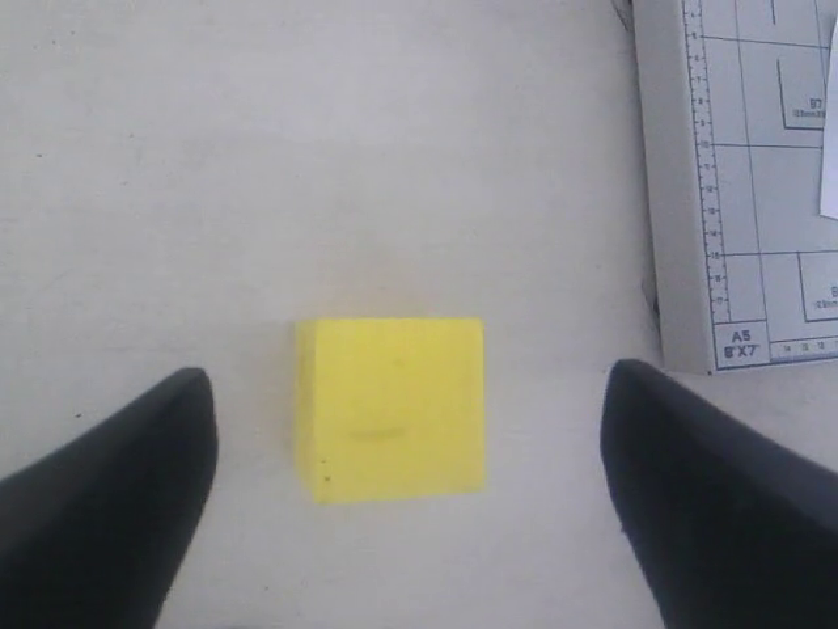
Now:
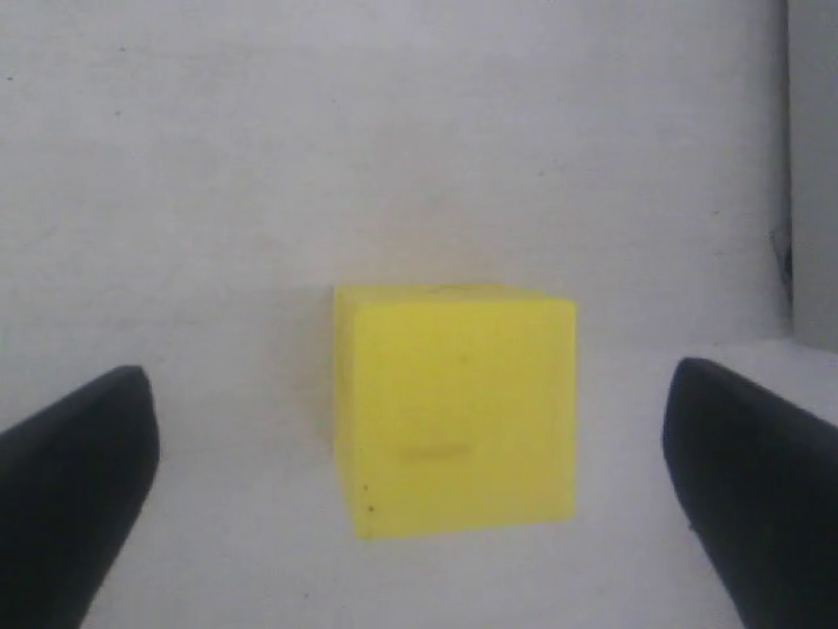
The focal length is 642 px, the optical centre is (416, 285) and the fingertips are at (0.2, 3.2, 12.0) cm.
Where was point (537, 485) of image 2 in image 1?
[456, 461]
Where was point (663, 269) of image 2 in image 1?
[558, 310]
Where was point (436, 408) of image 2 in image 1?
[377, 400]
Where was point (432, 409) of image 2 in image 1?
[374, 401]
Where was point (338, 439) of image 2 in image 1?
[299, 442]
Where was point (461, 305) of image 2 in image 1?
[395, 322]
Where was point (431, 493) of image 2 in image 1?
[374, 466]
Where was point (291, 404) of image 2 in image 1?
[259, 418]
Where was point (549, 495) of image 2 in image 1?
[465, 469]
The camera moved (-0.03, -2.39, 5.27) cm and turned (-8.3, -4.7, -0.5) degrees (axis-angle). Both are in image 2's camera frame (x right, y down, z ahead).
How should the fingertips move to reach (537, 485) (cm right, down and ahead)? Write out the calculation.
In image 1: (456, 461)
Lens distortion: small
Without the rotation = (456, 461) rotated by (8.3, 4.7, 0.5) degrees = (506, 366)
Parallax in y = 366 - 485 = -119 px
Pixels from centre = 366 - 285 = 81 px
Depth = (focal length × move down - pixels from centre × move ahead) / parallax = (642 × (-2.39) - 81 × 5.27) / (-119) = (-1534.38 - 426.87) / (-119) = -1961.25 / (-119) = 16.5 cm
Right of the camera = (x - centre x) × depth / focal length = (537 - 416) × 16.5 / 642 = 3.1 cm
Down from the camera = (y - centre y) × depth / focal length = (485 - 285) × 16.5 / 642 = 5.1 cm
Offset = (right, down, depth) - fingertips = (3.1, 5.1, 16.5) - (0.2, 3.2, 12.0) = (2.9, 1.9, 4.5) cm
Between the fingers? no
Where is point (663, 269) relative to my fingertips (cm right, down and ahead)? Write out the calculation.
In image 1: (558, 310)
Lens distortion: small
Without the rotation = (558, 310) rotated by (8.3, 4.7, 0.5) degrees = (615, 218)
Parallax in y = 218 - 269 = -51 px
Pixels from centre = 218 - 285 = -67 px
Depth = (focal length × move down - pixels from centre × move ahead) / parallax = (642 × (-2.39) - (-67) × 5.27) / (-51) = (-1534.38 - (-353.09)) / (-51) = -1181.29 / (-51) = 23.2 cm
Right of the camera = (x - centre x) × depth / focal length = (663 - 416) × 23.2 / 642 = 8.9 cm
Down from the camera = (y - centre y) × depth / focal length = (269 - 285) × 23.2 / 642 = -0.6 cm
Offset = (right, down, depth) - fingertips = (8.9, -0.6, 23.2) - (0.2, 3.2, 12.0) = (8.7, -3.8, 11.2) cm
Between the fingers? no
